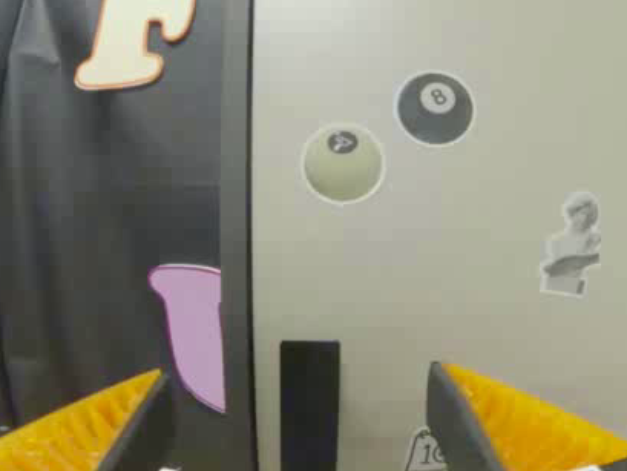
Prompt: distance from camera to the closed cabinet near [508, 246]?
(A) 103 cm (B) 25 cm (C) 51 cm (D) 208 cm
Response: (B)

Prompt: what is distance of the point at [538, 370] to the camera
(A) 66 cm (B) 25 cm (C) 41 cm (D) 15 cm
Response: (B)

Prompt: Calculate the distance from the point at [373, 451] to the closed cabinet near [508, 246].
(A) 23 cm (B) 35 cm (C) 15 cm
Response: (C)

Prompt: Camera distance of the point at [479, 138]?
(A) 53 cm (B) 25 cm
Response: (B)

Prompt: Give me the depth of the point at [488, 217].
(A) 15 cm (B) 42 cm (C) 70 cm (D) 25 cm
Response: (D)

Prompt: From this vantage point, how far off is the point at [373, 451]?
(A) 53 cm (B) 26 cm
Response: (B)

